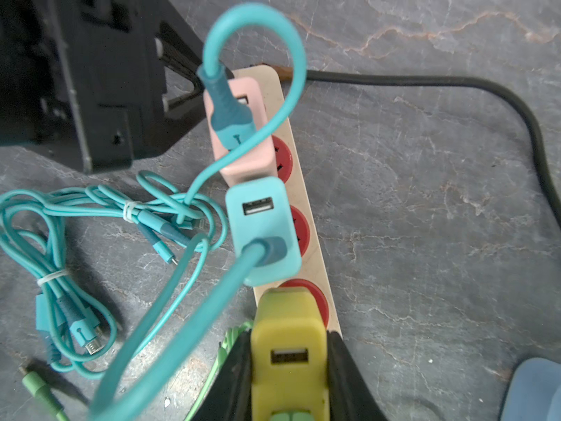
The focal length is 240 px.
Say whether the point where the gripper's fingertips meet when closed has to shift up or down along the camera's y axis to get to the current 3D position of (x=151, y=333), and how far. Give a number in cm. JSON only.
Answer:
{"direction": "down", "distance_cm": 3.0}

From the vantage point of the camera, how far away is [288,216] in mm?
102

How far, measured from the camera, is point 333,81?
0.634 ft

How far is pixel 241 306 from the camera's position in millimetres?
176

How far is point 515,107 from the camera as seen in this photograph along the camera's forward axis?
7.73 inches

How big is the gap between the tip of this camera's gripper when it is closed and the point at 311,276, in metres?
0.06

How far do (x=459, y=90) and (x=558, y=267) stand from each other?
0.527 ft

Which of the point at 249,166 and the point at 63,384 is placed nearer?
the point at 249,166

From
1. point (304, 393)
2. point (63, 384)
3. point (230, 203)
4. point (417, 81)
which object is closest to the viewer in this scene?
point (304, 393)

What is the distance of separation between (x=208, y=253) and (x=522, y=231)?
256mm

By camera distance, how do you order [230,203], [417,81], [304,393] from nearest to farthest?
[304,393] < [230,203] < [417,81]

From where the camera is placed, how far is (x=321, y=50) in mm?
200

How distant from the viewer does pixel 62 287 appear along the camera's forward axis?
0.16 m

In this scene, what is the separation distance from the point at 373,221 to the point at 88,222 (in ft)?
0.71

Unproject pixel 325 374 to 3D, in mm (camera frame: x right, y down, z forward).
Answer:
(14, 48, 74)

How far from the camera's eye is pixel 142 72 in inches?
3.29

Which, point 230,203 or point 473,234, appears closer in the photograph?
point 230,203

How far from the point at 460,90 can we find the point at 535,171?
9.1 cm

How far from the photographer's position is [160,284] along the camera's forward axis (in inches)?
6.90

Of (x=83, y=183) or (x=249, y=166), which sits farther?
(x=83, y=183)

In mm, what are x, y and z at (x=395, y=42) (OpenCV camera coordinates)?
(102, -138, 204)

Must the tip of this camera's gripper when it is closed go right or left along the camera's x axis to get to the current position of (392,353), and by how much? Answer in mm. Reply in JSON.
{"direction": "right", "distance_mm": 81}

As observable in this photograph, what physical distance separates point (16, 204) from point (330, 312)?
0.699 ft

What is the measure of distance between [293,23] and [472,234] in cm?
22.3

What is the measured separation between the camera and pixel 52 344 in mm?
151

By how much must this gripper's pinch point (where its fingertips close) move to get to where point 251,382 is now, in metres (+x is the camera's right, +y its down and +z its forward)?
(-0.013, 0.000, -0.021)

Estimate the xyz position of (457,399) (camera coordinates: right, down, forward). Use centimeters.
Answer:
(13.4, 13.3, 17.3)
